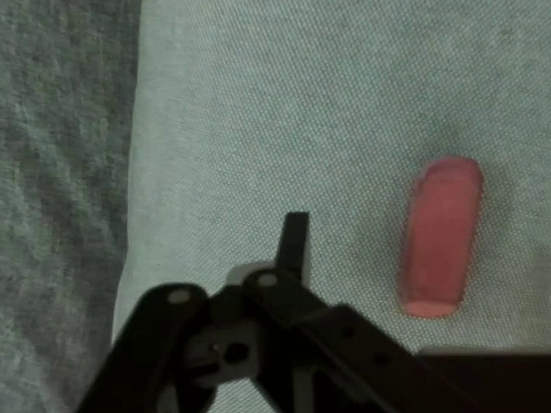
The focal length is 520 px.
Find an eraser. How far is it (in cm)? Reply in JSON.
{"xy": [442, 237], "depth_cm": 17.6}
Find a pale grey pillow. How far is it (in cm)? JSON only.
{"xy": [280, 65], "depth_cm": 17.5}
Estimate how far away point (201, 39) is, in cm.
18.1
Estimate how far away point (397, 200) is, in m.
0.18
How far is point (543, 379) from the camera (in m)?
0.09
